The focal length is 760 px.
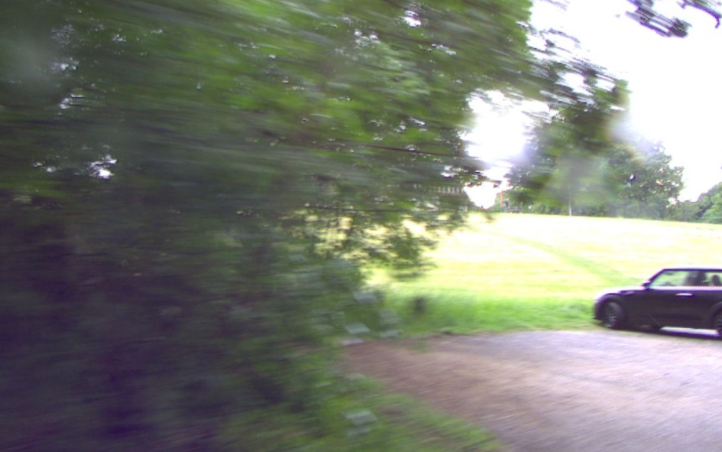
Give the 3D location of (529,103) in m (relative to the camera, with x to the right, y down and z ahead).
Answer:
(1.29, -0.93, 6.46)

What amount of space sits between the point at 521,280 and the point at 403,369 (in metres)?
18.2

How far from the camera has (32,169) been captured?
8.12 meters

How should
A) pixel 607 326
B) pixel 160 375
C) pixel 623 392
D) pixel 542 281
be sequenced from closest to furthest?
pixel 160 375 → pixel 623 392 → pixel 607 326 → pixel 542 281

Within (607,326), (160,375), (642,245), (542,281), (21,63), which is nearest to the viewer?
(21,63)

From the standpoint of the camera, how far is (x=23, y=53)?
255cm

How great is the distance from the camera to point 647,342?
15.0 metres

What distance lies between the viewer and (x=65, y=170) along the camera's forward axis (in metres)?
8.28

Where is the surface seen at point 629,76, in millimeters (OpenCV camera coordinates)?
(1873, -1019, 6004)

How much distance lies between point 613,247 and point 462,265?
14.7m

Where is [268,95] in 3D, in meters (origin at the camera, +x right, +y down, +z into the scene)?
(-0.78, -1.03, 6.28)

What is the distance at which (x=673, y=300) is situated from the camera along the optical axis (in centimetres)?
1705

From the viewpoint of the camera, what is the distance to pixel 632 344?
1456 cm

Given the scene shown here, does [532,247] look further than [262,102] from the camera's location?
Yes

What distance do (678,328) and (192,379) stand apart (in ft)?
43.4

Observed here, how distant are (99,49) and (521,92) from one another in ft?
14.5

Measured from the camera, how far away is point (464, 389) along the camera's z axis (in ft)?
30.9

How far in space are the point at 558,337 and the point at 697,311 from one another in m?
3.32

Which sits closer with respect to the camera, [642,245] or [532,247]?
[532,247]

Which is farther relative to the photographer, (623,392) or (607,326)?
(607,326)

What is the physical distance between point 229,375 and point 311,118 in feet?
9.93

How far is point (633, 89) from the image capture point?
6.11 meters

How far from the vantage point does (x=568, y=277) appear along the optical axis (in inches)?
1190
